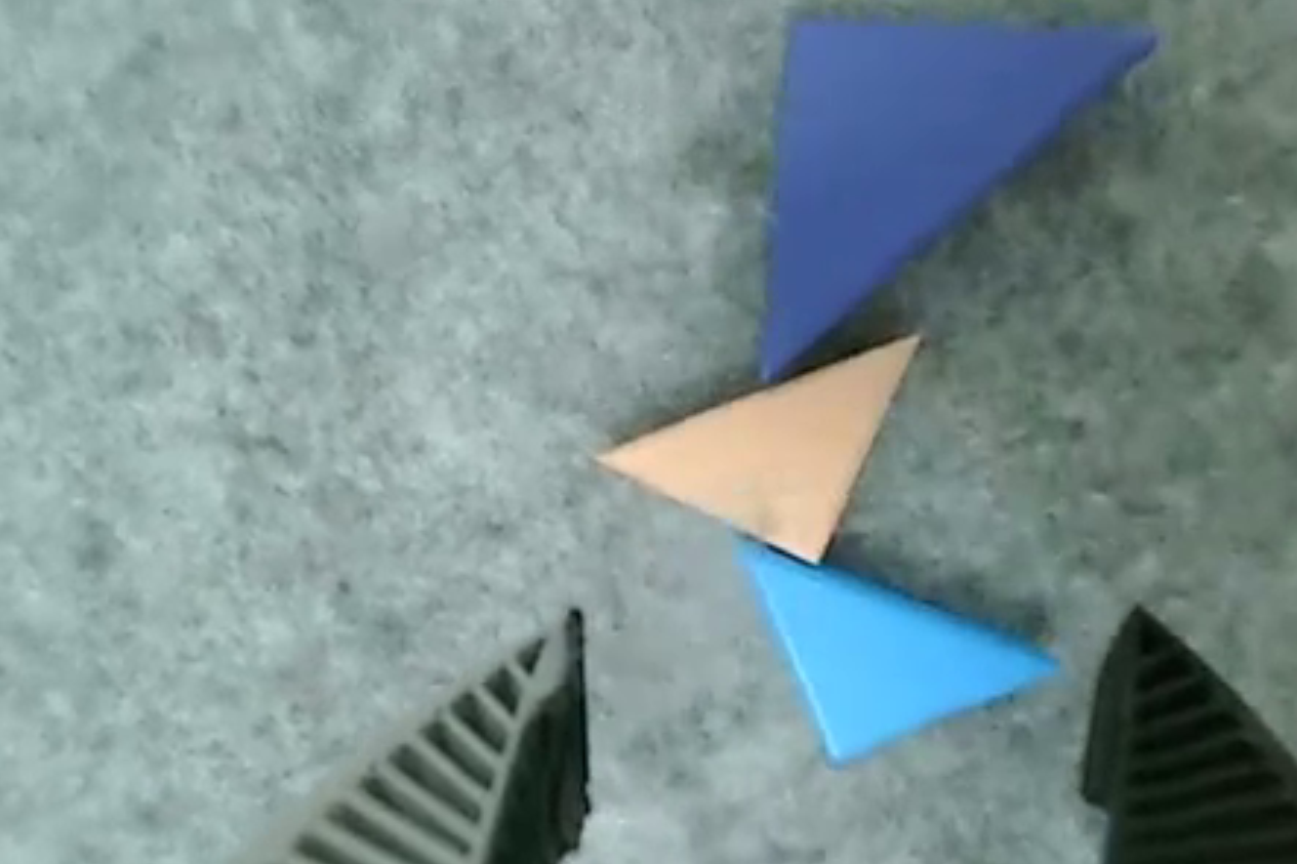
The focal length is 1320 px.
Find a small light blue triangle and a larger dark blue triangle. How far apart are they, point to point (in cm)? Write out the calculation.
Small light blue triangle: at (876, 654), depth ≈ 17.8 cm
Larger dark blue triangle: at (894, 142), depth ≈ 17.2 cm
Difference in the image plane ≈ 6.8 cm
Depth difference = 17.8 - 17.2 = 0.6 cm
Total distance = √(difference in the image plane² + depth difference²) = √(6.8² + 0.6²) = 6.8 cm
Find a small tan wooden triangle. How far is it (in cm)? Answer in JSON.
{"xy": [783, 452], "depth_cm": 17.9}
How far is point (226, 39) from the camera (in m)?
0.186
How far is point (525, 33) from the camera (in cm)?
18.3
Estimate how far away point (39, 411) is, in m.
0.194
